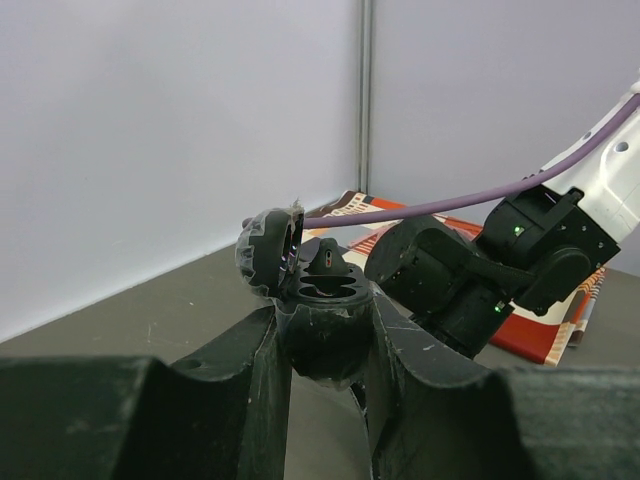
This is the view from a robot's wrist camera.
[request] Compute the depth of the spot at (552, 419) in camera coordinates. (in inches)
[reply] Estimated at 1.2 in.
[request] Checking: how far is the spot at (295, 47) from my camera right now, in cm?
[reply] I'd say 80.0 cm.
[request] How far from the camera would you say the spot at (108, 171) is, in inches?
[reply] 24.1 in, roughly.
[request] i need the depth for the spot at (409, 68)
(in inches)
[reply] It's roughly 34.8 in from the lens.
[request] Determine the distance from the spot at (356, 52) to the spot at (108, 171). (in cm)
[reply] Around 62.7 cm, point to point.
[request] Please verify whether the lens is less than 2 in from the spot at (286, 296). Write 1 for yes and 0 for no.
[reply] 0
